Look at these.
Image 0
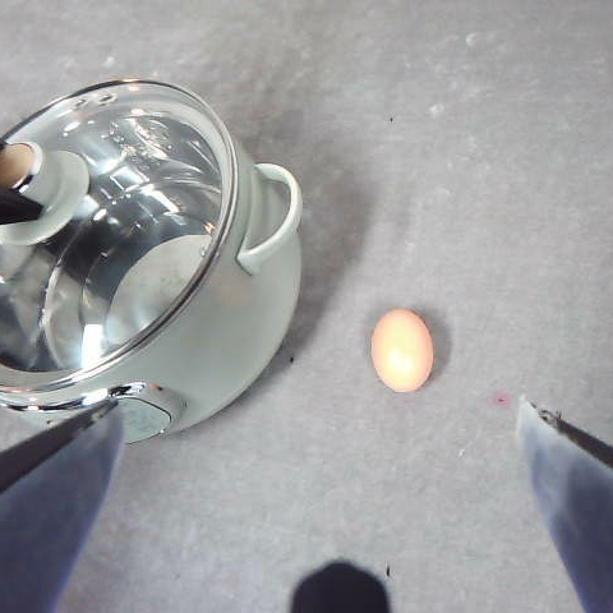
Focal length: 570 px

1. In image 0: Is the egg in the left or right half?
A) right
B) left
A
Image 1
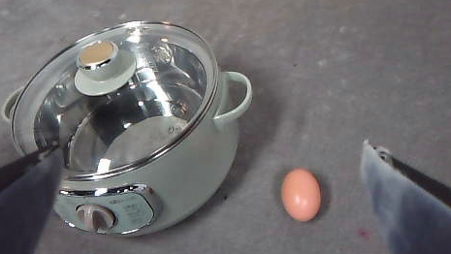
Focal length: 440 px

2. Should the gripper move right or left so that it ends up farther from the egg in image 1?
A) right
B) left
B
